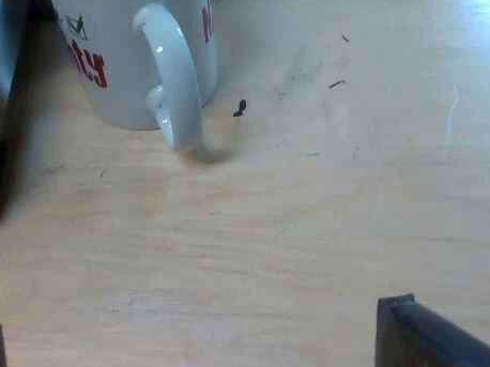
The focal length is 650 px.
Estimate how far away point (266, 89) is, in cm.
37.7
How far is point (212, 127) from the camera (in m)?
0.37
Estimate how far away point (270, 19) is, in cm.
40.9
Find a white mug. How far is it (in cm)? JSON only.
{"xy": [129, 32], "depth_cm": 31.0}
